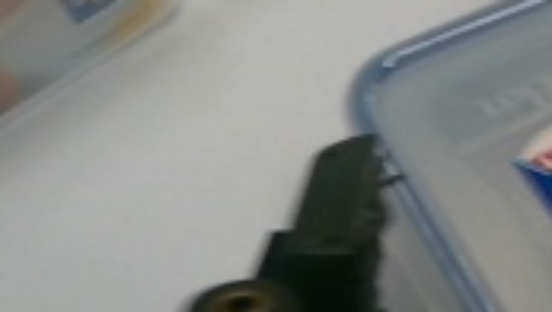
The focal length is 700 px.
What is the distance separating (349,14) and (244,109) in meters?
0.06

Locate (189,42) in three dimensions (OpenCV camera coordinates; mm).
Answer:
(-32, -45, 284)

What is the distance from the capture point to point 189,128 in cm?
25.5

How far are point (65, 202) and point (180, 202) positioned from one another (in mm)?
41

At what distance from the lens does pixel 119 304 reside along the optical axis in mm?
218

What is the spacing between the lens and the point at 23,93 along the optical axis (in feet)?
0.91

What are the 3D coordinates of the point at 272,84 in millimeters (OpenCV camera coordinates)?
(0, -26, 258)

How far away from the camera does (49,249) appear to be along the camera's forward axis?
0.781ft

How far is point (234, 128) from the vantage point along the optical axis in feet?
0.82

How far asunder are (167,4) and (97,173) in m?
0.08

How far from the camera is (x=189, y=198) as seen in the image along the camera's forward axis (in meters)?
0.23

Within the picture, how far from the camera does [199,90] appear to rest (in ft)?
0.87

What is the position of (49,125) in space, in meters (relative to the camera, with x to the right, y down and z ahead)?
(-0.080, -0.011, 0.274)

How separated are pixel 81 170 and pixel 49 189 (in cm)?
1.2

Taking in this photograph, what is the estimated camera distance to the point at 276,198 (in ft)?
0.74

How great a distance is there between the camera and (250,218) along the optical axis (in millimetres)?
224
